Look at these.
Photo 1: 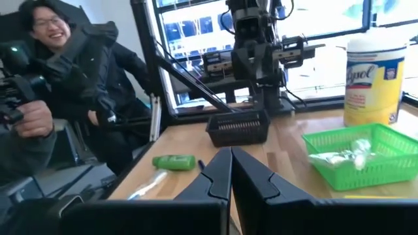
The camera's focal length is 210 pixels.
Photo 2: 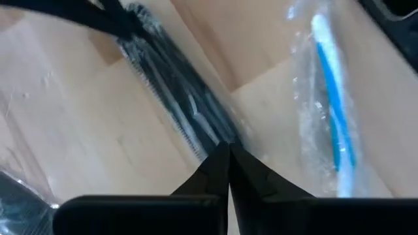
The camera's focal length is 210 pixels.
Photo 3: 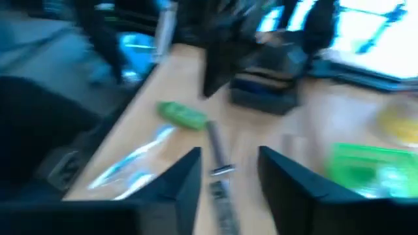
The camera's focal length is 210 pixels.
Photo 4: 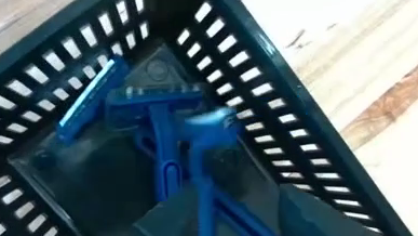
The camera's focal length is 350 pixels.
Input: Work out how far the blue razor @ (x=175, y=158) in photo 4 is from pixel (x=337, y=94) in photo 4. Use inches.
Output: about 3.9 inches
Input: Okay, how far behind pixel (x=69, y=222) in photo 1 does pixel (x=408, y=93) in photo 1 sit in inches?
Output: about 22.1 inches
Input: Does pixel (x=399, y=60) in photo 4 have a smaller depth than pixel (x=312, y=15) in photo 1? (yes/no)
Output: yes
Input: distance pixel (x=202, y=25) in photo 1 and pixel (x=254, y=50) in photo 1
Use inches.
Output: about 123.1 inches
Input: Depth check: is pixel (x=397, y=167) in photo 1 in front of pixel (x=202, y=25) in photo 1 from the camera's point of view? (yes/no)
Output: yes
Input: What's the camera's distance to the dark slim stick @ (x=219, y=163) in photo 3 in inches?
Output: about 14.2 inches
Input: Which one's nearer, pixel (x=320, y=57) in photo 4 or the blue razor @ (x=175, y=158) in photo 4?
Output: the blue razor @ (x=175, y=158) in photo 4
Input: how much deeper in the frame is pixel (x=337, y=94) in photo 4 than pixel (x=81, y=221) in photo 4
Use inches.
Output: about 1.5 inches
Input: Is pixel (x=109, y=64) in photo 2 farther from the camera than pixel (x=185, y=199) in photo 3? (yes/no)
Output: yes
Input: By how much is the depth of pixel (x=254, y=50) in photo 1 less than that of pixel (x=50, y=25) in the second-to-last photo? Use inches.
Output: 59.9 inches
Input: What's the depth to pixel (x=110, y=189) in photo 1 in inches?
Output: about 16.9 inches
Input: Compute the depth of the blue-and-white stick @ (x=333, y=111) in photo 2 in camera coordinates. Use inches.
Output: about 4.3 inches
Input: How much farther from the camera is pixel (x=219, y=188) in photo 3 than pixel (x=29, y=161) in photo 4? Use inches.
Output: 7.5 inches
